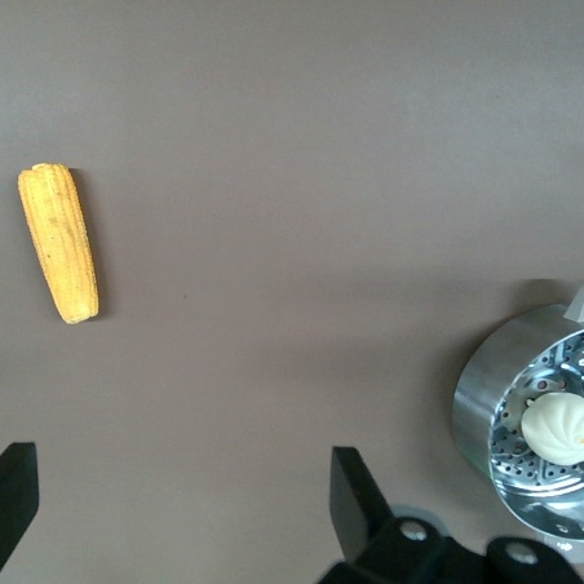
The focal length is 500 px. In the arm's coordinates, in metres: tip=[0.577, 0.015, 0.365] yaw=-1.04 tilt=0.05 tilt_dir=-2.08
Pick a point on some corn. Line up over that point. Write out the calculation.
Corn: pixel (47, 189)
Where the gripper would land: (198, 276)
Offset right in the picture ≈ -0.137 m
Offset up in the picture ≈ 0.091 m
Picture right, in the arm's axes = (cos(yaw), sin(yaw)) = (cos(-1.04), sin(-1.04)) = (0.506, -0.862)
Picture up, in the arm's axes = (-sin(yaw), cos(yaw)) = (0.862, 0.506)
Move = offset right × picture right + offset up × picture up = -0.137 × (0.506, -0.862) + 0.091 × (0.862, 0.506) = (0.009, 0.164) m
Target = tip + move = (0.577, 0.015) + (0.009, 0.164) = (0.586, 0.179) m
Distance to move = √(0.009² + 0.164²) = 0.164 m
Already lined up (within 0.02 m)? 0.164 ≥ 0.02, so no
